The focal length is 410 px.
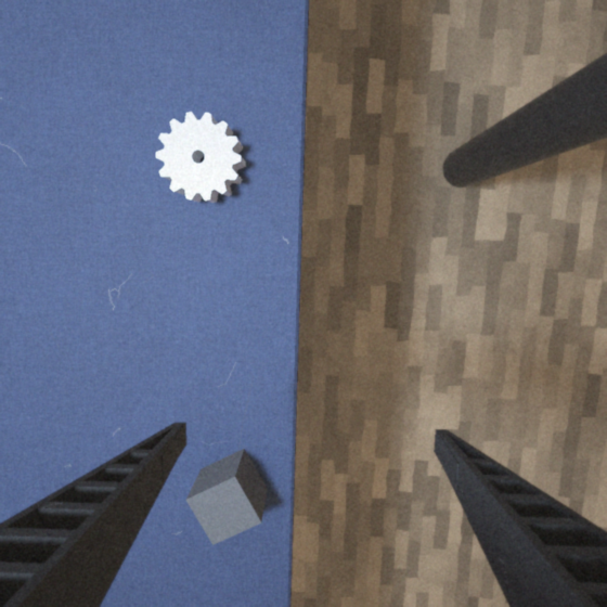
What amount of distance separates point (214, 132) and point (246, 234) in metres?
0.065

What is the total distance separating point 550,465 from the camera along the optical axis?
106.4 centimetres

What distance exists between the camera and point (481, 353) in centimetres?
102.3

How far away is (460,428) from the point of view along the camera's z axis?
3.459 ft

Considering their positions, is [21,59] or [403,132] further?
[403,132]

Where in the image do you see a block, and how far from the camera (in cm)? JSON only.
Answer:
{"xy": [228, 496], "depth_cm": 26.5}

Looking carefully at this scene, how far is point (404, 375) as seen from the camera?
3.399 ft

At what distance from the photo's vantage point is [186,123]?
0.812ft

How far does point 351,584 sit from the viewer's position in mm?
1130

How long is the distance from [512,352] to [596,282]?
259 mm

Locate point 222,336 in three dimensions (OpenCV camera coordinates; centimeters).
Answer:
(-5.7, 2.3, 28.6)

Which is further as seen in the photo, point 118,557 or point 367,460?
point 367,460

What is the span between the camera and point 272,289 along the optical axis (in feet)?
0.921

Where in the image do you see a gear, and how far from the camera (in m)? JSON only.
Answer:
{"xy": [191, 153], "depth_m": 0.250}

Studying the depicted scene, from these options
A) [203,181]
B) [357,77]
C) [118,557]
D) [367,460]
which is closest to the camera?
[118,557]

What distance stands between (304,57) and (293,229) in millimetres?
107

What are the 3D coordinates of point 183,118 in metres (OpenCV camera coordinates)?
(-0.078, -0.120, 0.265)

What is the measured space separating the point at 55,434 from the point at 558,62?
1.166 meters

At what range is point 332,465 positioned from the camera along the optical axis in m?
1.077
